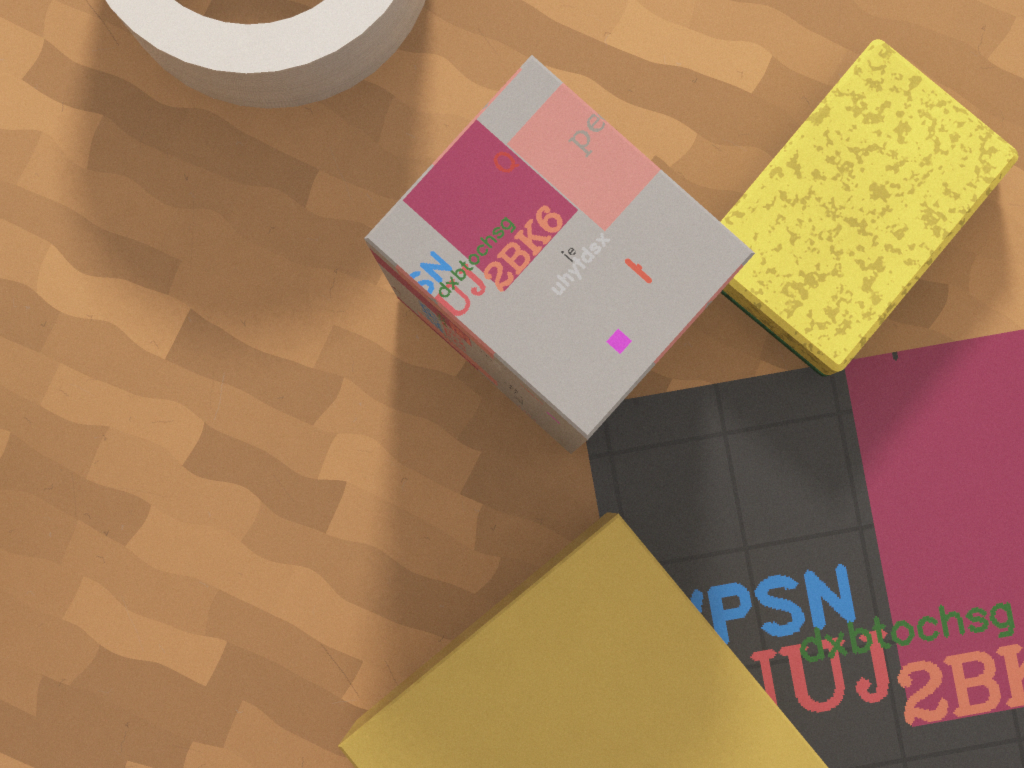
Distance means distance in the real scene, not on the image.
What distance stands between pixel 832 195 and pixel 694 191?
0.157 ft

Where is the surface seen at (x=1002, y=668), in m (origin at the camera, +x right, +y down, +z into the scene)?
(0.154, 0.089, 0.571)

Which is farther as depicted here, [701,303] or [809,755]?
[809,755]

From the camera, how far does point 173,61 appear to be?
1.790ft

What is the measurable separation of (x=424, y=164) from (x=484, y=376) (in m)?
0.071

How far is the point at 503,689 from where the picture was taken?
0.508 m

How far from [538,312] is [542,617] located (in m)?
0.105

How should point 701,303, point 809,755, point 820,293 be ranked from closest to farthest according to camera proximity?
point 701,303 → point 809,755 → point 820,293

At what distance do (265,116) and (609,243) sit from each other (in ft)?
0.586

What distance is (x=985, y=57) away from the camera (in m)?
0.583

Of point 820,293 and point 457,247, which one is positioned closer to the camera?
point 457,247

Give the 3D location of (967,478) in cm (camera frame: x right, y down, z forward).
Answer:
(14.4, 3.0, 57.4)

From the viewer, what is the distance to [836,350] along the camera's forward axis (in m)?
0.551

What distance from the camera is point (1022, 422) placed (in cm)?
57.6

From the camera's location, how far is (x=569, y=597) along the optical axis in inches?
20.05

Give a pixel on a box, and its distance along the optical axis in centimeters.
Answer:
(553, 254), 44.6 centimeters

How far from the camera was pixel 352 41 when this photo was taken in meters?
0.537

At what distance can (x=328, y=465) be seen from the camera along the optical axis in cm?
57.5
